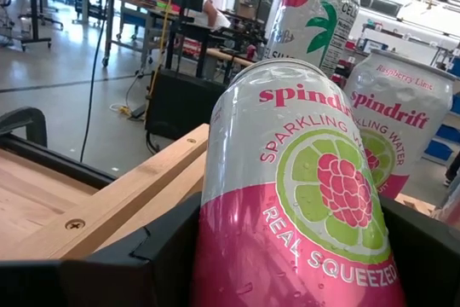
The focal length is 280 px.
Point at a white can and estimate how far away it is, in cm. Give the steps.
Position in the image: (313, 22)
Edges: (275, 18), (347, 39)
Apparent size = √((347 - 275)² + (39 - 18)²) = 75 px
Physical size ≈ 5.4 cm
Depth = focal length × physical size / apparent size = 280 × 5.4 / 75 = 20.2 cm
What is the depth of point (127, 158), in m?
2.020
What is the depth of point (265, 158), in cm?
8.1
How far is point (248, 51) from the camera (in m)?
2.823
